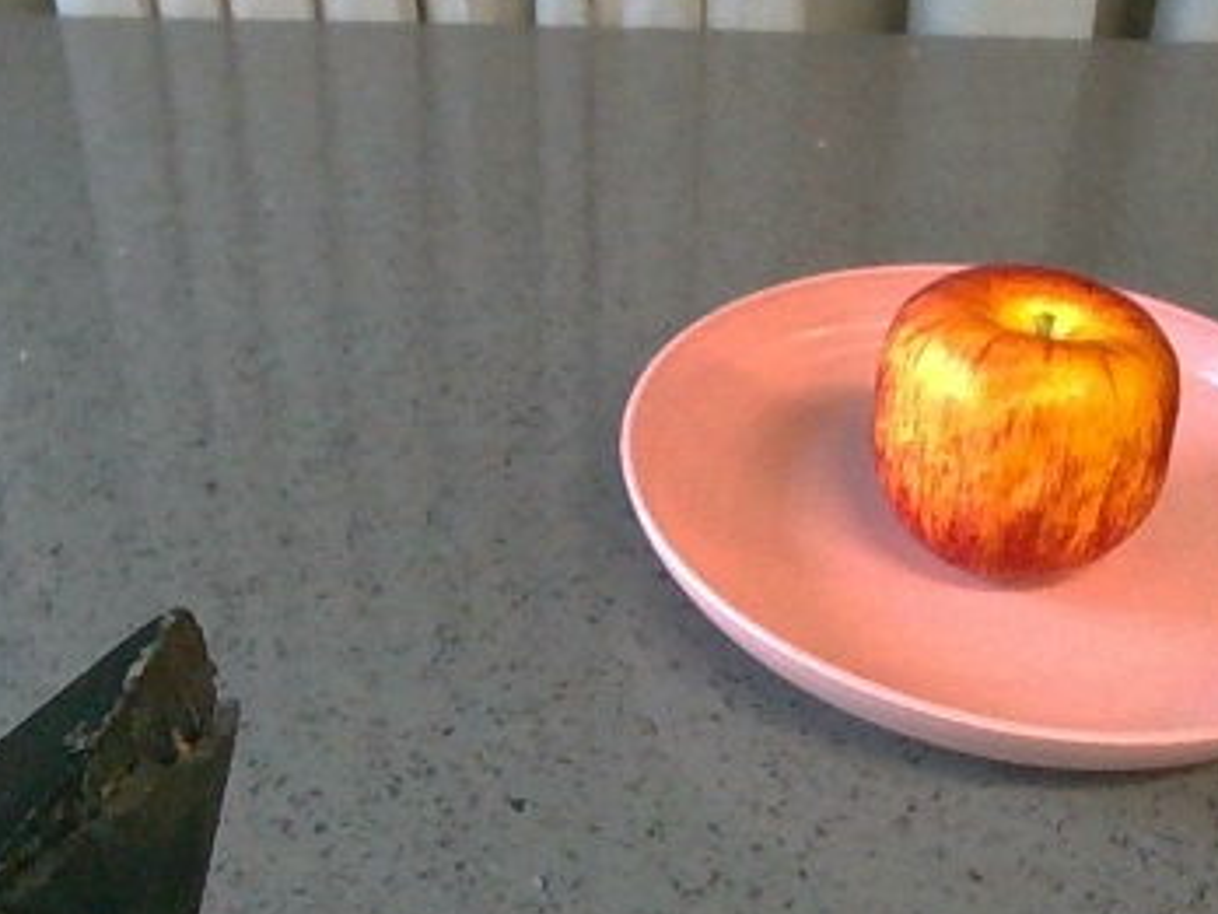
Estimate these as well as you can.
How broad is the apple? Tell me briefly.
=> That'd be about 6.6 cm.
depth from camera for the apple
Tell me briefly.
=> Roughly 30.1 cm.
